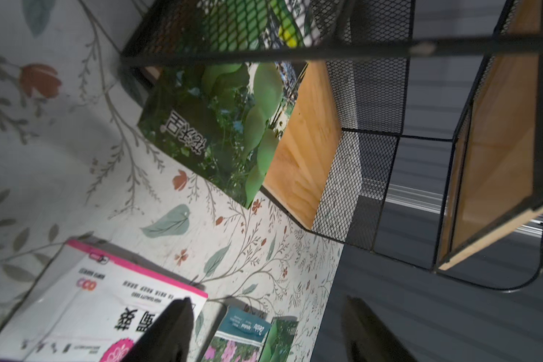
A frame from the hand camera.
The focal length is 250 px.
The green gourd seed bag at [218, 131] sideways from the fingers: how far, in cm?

left by 2.6

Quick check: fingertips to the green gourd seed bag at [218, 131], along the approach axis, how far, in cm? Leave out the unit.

7.4

